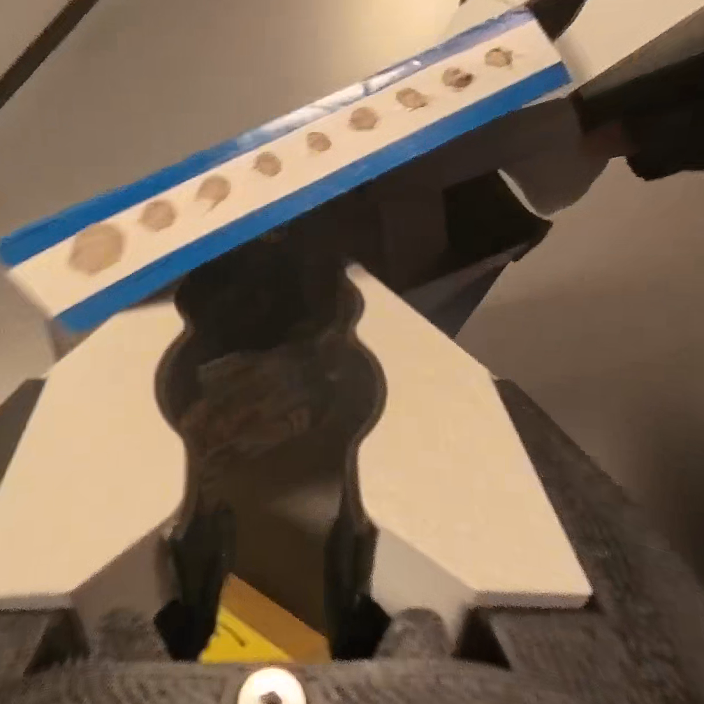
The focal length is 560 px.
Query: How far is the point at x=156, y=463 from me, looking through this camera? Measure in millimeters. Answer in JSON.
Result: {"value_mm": 76}
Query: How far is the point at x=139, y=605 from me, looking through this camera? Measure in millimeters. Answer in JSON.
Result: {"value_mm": 67}
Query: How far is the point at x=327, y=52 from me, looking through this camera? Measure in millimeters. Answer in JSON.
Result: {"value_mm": 372}
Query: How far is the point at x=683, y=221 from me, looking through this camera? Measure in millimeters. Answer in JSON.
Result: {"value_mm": 325}
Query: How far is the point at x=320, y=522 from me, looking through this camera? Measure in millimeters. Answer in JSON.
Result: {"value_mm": 301}
